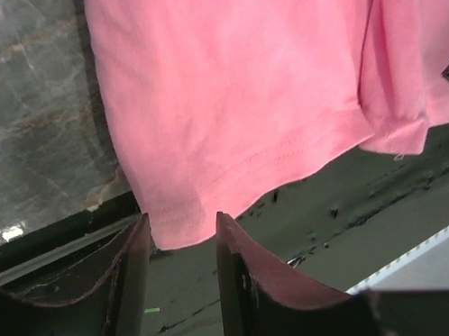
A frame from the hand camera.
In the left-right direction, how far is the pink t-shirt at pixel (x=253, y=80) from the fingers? 3 cm to the right
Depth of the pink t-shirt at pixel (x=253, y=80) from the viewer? 16 cm
